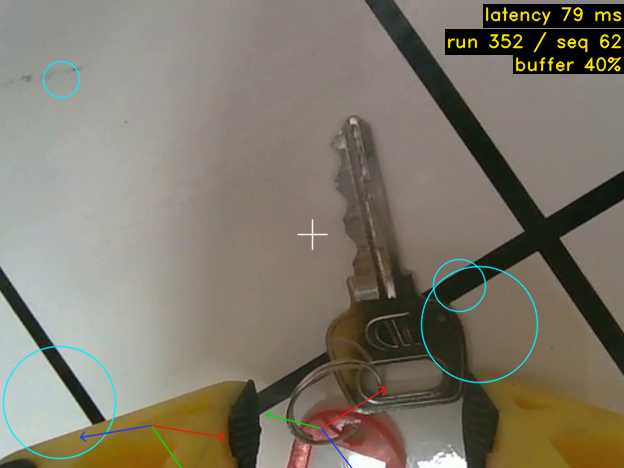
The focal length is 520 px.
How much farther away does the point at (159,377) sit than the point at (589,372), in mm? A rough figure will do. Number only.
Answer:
27
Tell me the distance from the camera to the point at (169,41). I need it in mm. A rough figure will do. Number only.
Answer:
96
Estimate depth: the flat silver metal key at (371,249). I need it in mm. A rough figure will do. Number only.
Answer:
92
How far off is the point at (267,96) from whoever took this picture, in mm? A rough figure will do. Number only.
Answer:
93
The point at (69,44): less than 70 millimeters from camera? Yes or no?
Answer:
no
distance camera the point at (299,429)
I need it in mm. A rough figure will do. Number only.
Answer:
104
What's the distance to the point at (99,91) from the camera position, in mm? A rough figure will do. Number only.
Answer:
103
